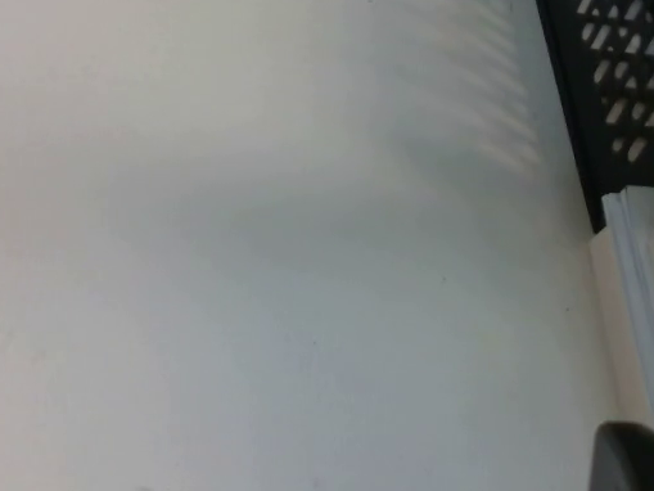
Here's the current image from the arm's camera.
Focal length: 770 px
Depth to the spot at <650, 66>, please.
Approximately 0.359 m.
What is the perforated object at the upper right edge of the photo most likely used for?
It appears to be a basket or holder, which is normally used for storing or organising items.
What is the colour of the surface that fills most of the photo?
Off-white or pale grey
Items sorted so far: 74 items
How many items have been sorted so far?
74 items
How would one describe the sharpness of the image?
The image is somewhat soft, with limited fine detail.
